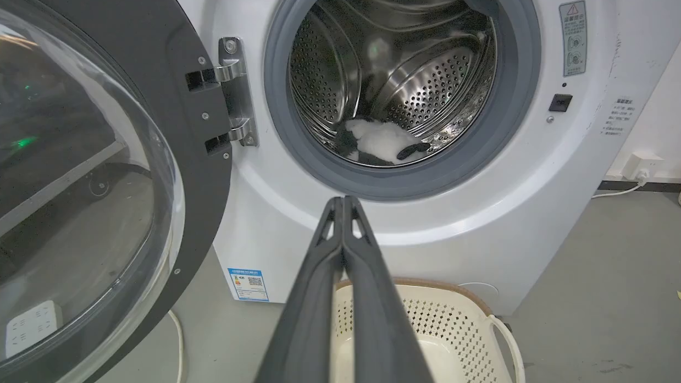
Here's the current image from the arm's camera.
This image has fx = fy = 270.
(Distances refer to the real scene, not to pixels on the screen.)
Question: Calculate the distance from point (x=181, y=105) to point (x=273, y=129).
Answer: Approx. 130 mm

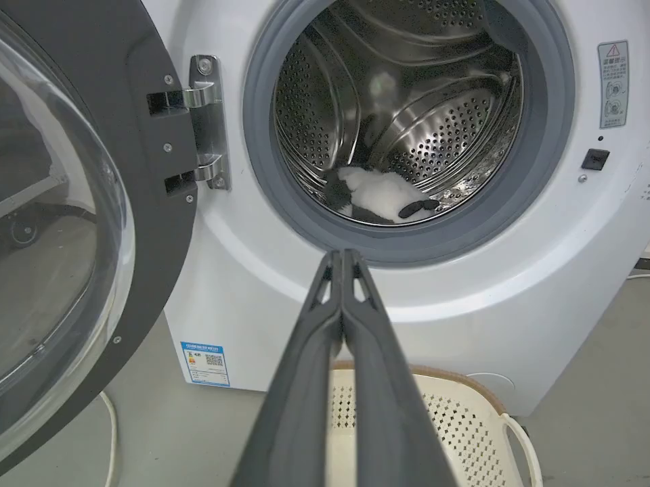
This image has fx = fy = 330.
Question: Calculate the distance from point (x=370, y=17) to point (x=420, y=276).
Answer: Approx. 473 mm

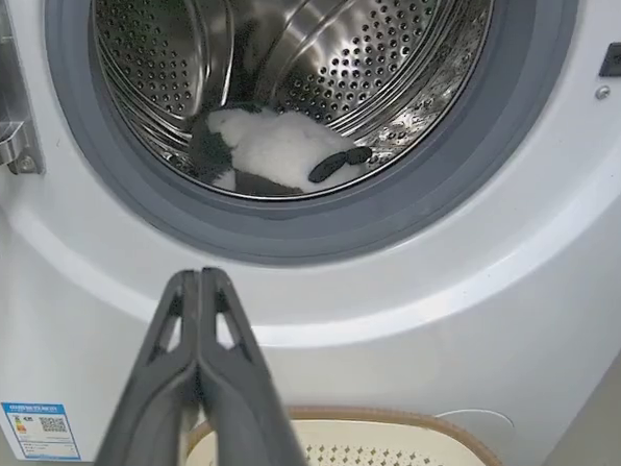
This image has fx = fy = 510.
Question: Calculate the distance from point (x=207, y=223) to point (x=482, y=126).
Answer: Approx. 218 mm

